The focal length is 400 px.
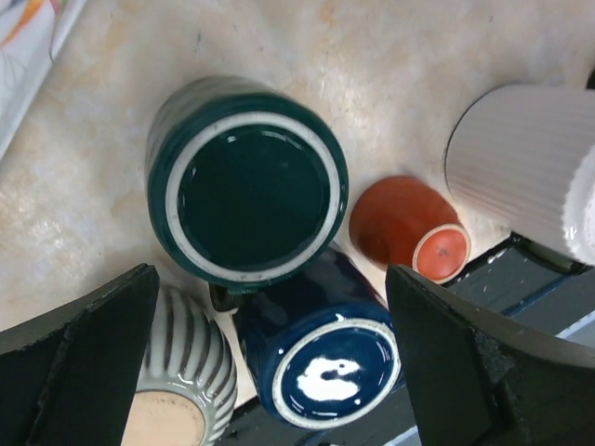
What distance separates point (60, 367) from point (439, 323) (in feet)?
0.290

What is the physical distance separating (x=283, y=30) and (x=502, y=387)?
19.8cm

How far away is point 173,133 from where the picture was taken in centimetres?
14.3

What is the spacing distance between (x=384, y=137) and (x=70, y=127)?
0.182 m

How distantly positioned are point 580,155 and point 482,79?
93 mm

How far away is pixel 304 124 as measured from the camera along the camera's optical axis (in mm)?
150

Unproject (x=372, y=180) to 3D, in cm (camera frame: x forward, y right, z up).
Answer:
(26.6, 4.8, 2.8)

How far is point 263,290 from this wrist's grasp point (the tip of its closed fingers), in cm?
7.2

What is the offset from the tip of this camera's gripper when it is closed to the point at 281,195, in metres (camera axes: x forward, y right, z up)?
(0.011, 0.003, 0.030)

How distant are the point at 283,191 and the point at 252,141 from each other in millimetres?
24

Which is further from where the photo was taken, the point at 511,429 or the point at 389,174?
the point at 389,174

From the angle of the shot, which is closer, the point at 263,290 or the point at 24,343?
the point at 24,343

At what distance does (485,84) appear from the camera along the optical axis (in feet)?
0.868

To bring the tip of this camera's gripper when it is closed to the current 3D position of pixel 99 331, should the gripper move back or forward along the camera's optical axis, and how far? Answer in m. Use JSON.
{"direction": "back", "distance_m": 0.054}

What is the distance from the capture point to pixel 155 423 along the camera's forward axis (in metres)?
0.189

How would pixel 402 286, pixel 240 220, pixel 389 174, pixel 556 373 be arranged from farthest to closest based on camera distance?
pixel 389 174 → pixel 240 220 → pixel 402 286 → pixel 556 373

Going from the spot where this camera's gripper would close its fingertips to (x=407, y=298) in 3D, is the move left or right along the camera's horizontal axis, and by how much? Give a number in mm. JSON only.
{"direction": "right", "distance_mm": 45}

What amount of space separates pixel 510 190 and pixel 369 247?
8.5cm

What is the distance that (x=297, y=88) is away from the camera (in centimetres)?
22.9

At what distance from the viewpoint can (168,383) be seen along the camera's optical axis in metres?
0.187

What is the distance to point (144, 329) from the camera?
0.131 meters

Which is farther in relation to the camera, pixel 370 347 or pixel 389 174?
pixel 389 174

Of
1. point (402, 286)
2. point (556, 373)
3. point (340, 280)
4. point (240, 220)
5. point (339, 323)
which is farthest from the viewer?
point (340, 280)

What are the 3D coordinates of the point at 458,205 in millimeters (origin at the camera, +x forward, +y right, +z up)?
(295, 115, 12)

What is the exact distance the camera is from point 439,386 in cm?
10.6

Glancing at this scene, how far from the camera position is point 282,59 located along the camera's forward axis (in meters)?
0.221

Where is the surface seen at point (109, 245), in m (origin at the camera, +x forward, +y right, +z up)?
(0.229, -0.111, -0.013)
